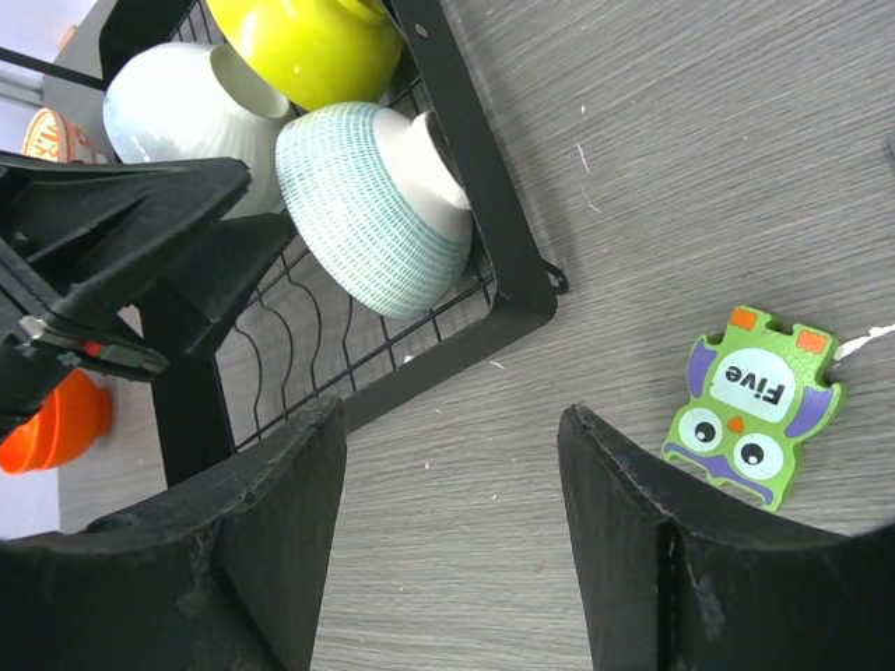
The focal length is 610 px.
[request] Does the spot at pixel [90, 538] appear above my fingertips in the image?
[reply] No
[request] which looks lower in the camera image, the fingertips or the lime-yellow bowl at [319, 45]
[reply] The fingertips
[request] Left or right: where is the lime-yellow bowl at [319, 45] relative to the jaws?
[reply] Left
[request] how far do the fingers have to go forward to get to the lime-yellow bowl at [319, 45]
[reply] 22.3 centimeters
